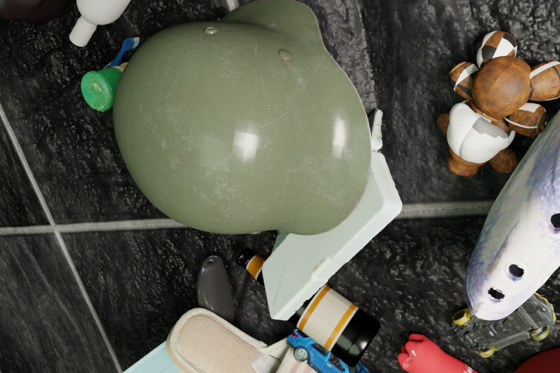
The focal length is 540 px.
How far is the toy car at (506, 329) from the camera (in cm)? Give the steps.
Edges: (457, 336), (555, 315)
Real size ≈ 9.7 cm
Size in pixels = √((555 − 457)² + (336 − 315)²) = 100 px
Depth = focal length × real size / size in pixels = 540 × 9.7 / 100 = 52.4 cm
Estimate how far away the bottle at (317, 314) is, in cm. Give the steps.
Edges: (238, 255), (367, 347)
Real size ≈ 18.4 cm
Size in pixels = √((367 − 238)² + (347 − 255)²) = 158 px
Depth = focal length × real size / size in pixels = 540 × 18.4 / 158 = 62.9 cm
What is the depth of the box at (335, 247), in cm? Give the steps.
Edges: (381, 111), (272, 318)
Real size ≈ 22.6 cm
Size in pixels = √((381 − 272)² + (318 − 111)²) = 234 px
Depth = focal length × real size / size in pixels = 540 × 22.6 / 234 = 52.2 cm
